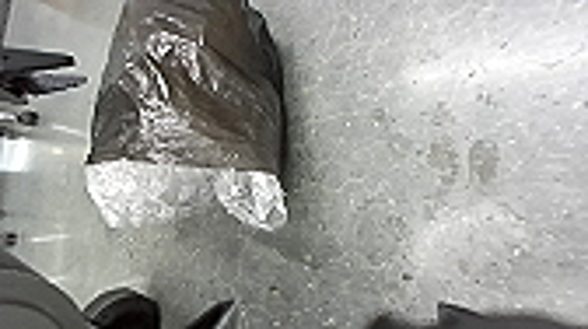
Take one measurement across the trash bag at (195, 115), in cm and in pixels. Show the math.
True size ≈ 22.9 cm
Opposite edges: (96, 115), (281, 115)
Size in the image = 281 - 96 = 185 px
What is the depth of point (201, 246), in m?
0.58
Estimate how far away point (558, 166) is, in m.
0.29
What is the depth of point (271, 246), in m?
0.48
